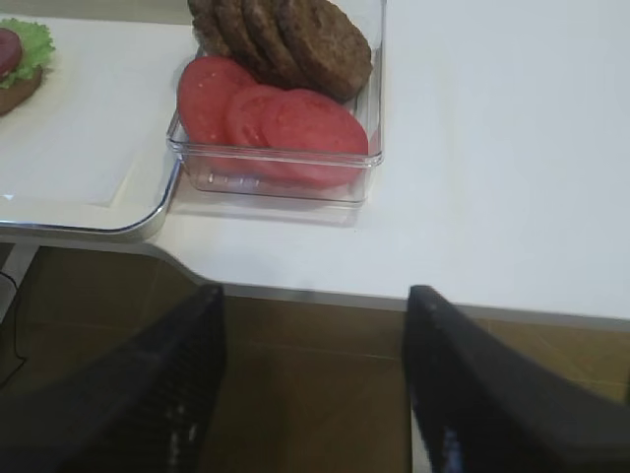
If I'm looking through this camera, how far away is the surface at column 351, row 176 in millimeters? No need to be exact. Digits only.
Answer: 320
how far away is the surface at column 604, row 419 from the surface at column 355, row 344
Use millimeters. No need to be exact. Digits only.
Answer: 1060
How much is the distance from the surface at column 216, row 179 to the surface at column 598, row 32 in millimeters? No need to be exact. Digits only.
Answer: 386
